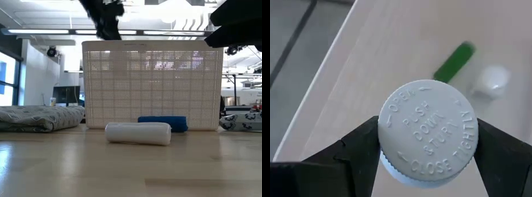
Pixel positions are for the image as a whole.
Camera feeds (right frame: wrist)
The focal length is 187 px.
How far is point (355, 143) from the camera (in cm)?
7.3
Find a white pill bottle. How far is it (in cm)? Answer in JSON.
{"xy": [427, 130], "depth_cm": 9.4}
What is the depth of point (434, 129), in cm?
9.4
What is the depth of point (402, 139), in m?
0.09
